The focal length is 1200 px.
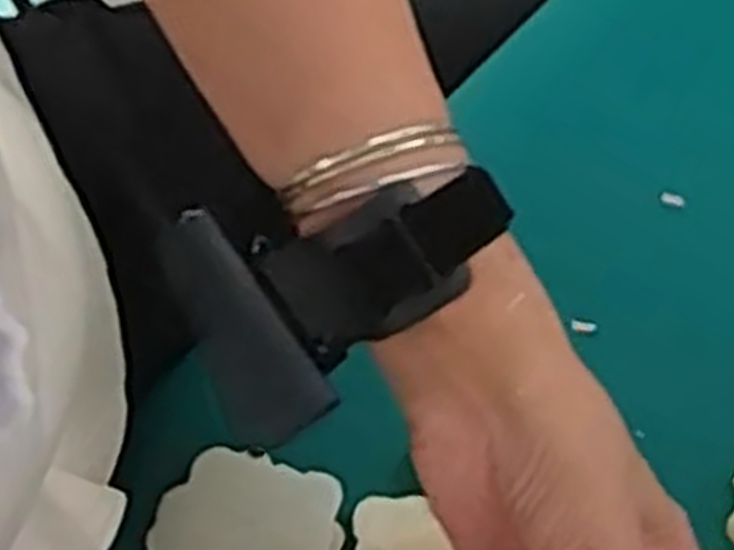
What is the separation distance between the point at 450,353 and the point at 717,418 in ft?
0.577

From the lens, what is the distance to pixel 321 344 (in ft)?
1.156

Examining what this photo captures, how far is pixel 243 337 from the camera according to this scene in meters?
0.360

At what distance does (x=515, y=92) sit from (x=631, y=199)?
0.070 m

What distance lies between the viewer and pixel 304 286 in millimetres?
354

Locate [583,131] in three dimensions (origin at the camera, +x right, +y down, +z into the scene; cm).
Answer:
(9.3, -6.2, 51.0)

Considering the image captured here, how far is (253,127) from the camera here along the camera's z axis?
0.351 metres

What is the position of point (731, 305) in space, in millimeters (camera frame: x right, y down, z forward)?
(149, 13, 480)

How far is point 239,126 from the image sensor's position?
357 millimetres

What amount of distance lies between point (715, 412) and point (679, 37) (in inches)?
6.75

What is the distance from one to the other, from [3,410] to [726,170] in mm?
325

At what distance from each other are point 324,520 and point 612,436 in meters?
0.149

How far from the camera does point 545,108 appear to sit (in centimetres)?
51.7

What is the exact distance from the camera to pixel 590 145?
0.508 meters

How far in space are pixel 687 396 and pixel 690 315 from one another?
3.4cm

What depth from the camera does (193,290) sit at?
0.367 meters

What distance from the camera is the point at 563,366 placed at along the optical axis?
33.3 cm

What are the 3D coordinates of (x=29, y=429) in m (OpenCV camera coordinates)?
(-0.082, 0.038, 0.303)
